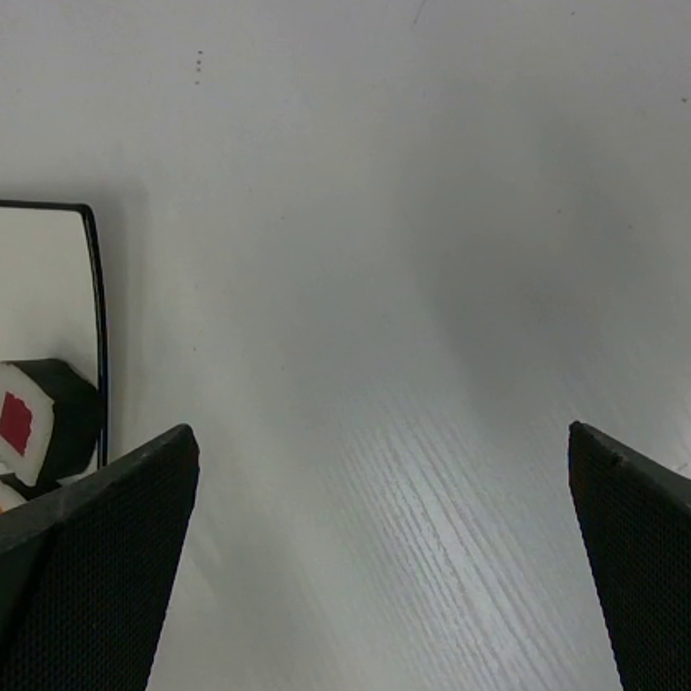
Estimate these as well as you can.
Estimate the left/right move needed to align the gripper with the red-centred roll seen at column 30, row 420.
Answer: Best guess: 139 millimeters to the left.
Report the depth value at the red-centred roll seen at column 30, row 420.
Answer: Around 255 millimeters.
